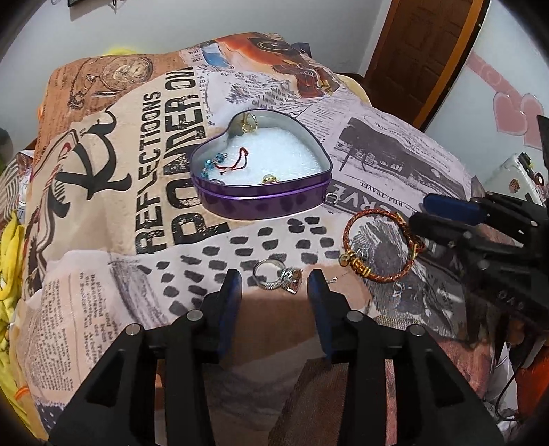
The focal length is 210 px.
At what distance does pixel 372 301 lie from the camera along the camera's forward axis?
0.122 m

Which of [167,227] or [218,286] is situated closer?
[218,286]

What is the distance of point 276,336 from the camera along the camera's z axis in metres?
0.103

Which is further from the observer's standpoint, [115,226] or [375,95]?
[375,95]

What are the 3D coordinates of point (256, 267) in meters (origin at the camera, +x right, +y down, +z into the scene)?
(-0.011, 0.028, 0.132)

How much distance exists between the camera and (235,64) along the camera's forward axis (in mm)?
390

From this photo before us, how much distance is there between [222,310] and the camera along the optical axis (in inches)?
3.26

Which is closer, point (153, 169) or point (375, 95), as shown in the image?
point (153, 169)

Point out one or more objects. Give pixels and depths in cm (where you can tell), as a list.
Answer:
- gold ring [248,123]
- red-and-gold bangle [381,245]
- purple heart-shaped tin [261,203]: 14.1 cm
- wooden door [425,50]
- blanket [136,193]: 15.0 cm
- red cord bracelet [240,161]

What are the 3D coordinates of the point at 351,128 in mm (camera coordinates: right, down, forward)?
(88, -107, 216)

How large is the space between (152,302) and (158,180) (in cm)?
9.7

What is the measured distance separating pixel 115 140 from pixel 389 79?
2119mm

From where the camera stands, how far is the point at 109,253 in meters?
0.105

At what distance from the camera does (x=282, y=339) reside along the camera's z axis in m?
0.103

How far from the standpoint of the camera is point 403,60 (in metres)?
1.165

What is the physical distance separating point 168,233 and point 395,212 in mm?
175

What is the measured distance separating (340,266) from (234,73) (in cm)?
29.5

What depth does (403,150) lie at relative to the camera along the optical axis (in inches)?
8.07
